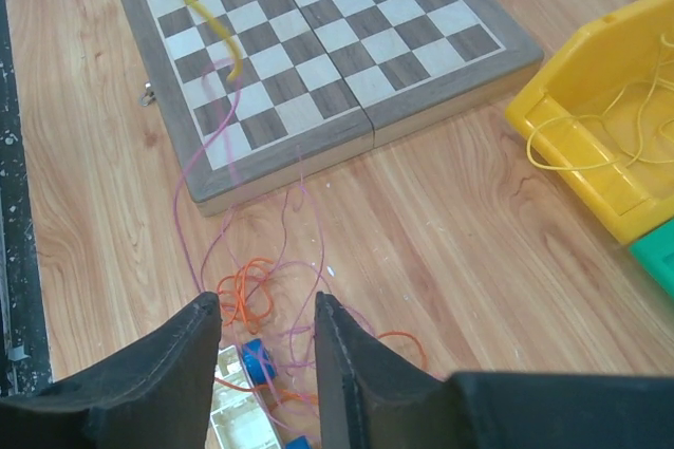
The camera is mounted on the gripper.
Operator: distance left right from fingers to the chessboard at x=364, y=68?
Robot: 7.2 centimeters to the right
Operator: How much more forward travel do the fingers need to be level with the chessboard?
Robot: 25.9 centimeters
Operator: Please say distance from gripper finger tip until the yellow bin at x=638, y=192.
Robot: 25.0 centimeters
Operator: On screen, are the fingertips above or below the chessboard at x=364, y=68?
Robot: below
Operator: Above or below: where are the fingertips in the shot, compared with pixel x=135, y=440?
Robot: above
